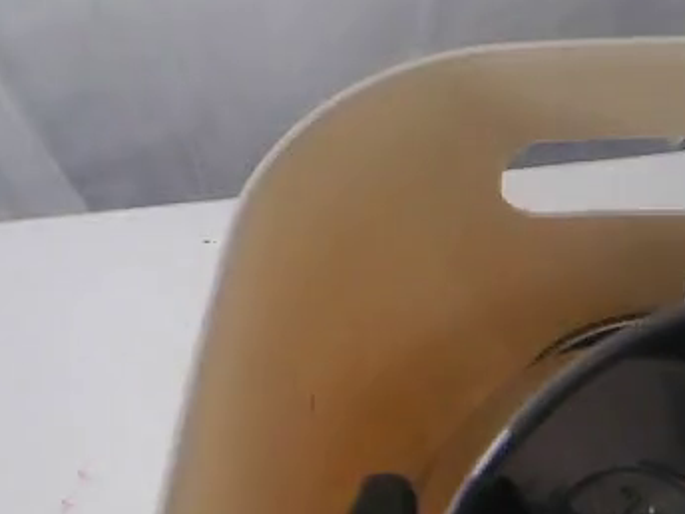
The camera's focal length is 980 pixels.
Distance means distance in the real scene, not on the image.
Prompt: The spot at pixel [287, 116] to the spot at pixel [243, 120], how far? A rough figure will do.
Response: distance from the spot at pixel [287, 116] to the spot at pixel [243, 120] is roughly 2 centimeters

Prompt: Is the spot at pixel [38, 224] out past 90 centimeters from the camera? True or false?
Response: false

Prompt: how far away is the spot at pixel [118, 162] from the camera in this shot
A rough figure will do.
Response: Looking through the camera, the spot at pixel [118, 162] is about 47 centimeters away.

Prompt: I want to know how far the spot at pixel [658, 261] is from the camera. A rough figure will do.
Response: The spot at pixel [658, 261] sits 24 centimeters from the camera.

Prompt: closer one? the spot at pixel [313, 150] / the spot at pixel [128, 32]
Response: For the spot at pixel [313, 150] versus the spot at pixel [128, 32], closer to the camera is the spot at pixel [313, 150].

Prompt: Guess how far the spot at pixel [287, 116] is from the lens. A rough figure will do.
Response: The distance between the lens and the spot at pixel [287, 116] is 45 centimeters.

